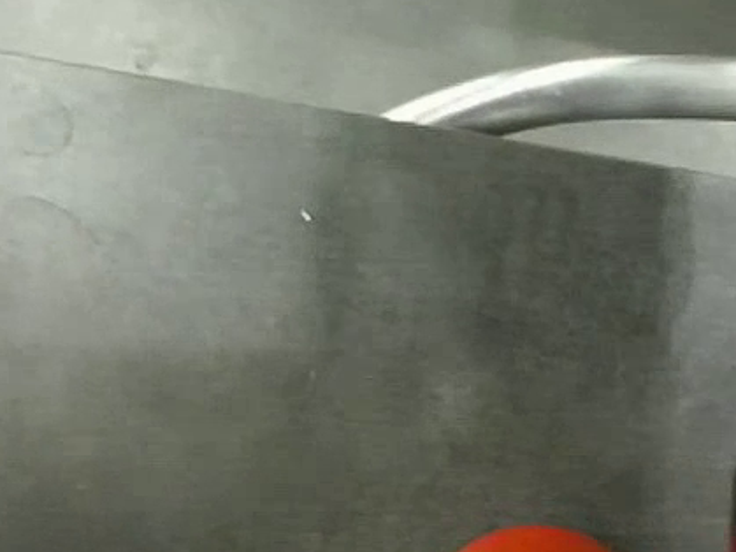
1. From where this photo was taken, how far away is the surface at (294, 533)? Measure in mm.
Around 424 millimeters.
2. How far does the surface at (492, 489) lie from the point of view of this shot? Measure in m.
Around 0.412 meters.
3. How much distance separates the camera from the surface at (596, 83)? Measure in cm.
Around 48.2 centimeters.
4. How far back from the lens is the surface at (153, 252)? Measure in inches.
Around 16.9 inches.
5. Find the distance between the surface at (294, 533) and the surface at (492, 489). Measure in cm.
Around 6.6 centimeters.
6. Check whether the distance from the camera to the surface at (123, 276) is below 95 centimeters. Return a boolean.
True
